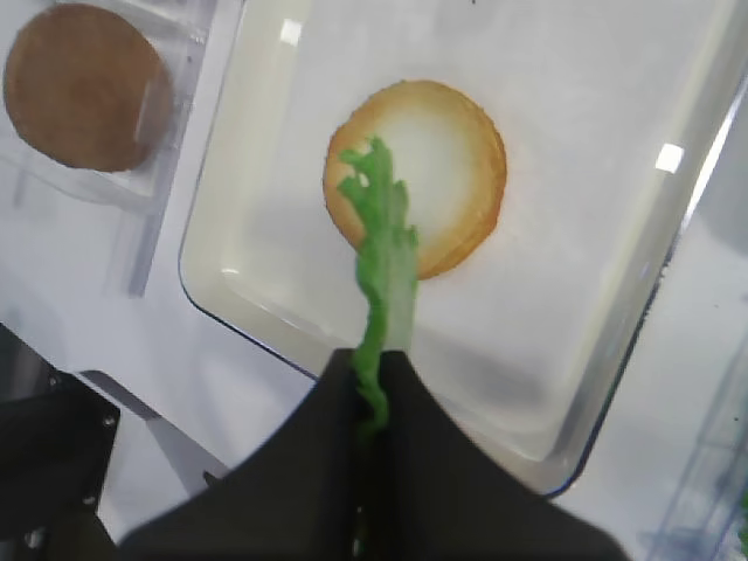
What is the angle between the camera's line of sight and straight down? 31 deg
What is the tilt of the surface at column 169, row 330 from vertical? 90 deg
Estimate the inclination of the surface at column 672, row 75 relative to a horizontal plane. 1 deg
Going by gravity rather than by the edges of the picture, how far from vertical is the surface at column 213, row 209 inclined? 24 deg
